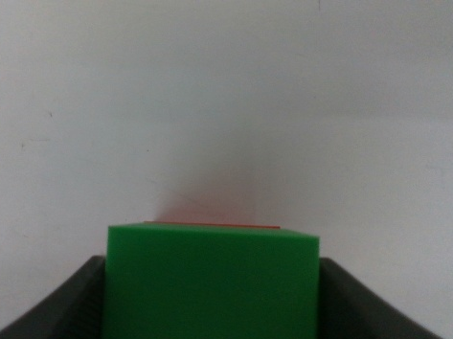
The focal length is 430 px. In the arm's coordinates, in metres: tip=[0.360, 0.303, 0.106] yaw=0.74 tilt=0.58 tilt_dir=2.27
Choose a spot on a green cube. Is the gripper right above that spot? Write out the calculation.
Green cube: at (212, 286)
Where the gripper would land: (205, 291)
Gap right in the picture ~ 0.001 m
Gap up in the picture ~ 0.002 m
Picture right, in the arm's axes = (cos(yaw), sin(yaw)) = (cos(0.74), sin(0.74)) = (0.738, 0.674)
Picture up, in the arm's axes = (-sin(yaw), cos(yaw)) = (-0.674, 0.738)
Move = gap right * picture right + gap up * picture up = 0.001 * (0.738, 0.674) + 0.002 * (-0.674, 0.738) = (-0.001, 0.002) m
Goal = tip + move = (0.360, 0.303) + (-0.001, 0.002) = (0.359, 0.305) m
Distance to move = sqrt((-0.001)**2 + 0.002**2) = 0.002 m
Lined up (within 0.02 m)? 0.002 < 0.02, so yes
